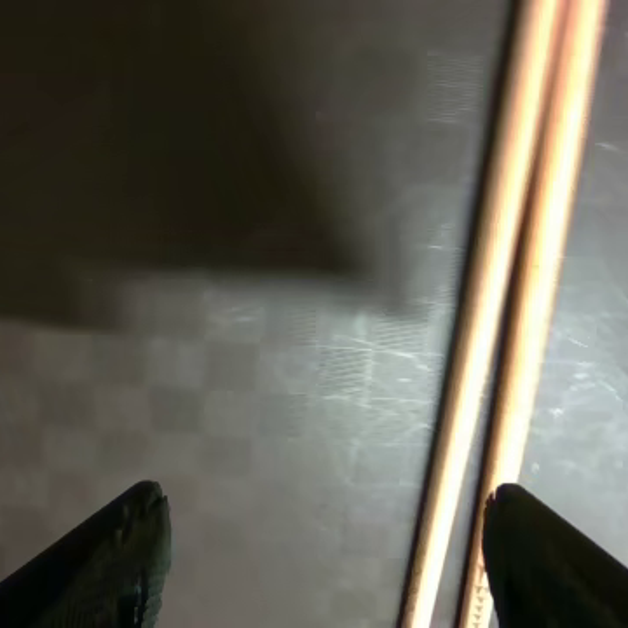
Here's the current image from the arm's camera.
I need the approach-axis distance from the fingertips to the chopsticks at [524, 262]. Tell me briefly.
Still 0.04 meters.
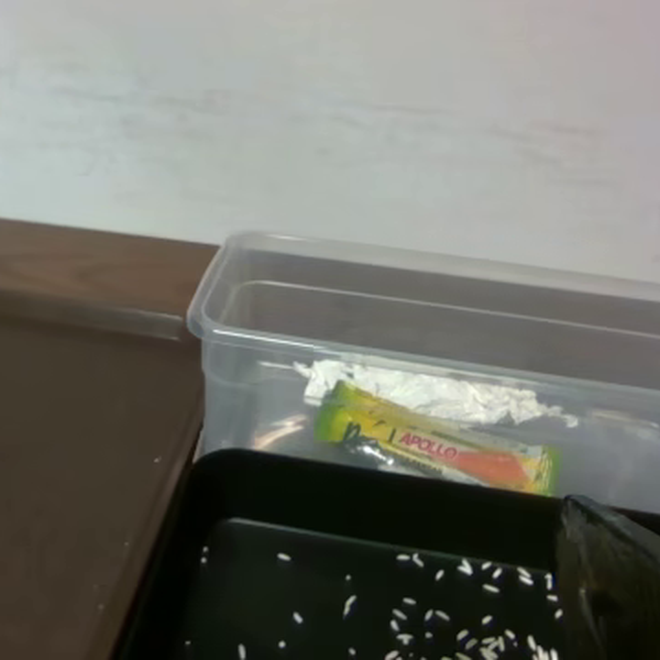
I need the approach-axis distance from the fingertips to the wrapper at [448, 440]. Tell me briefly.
Still 0.18 meters.
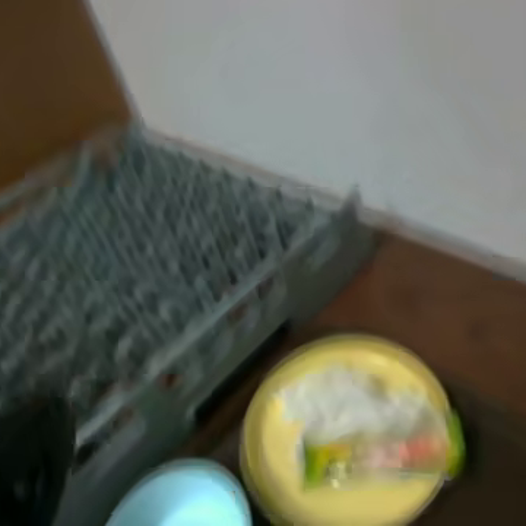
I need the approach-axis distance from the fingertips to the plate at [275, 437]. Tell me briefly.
Still 0.27 meters.
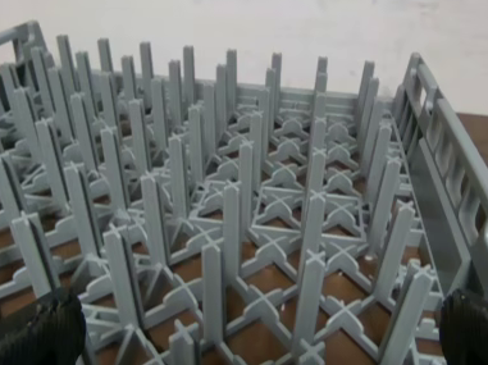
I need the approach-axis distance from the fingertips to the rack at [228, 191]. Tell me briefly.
Still 0.15 meters.
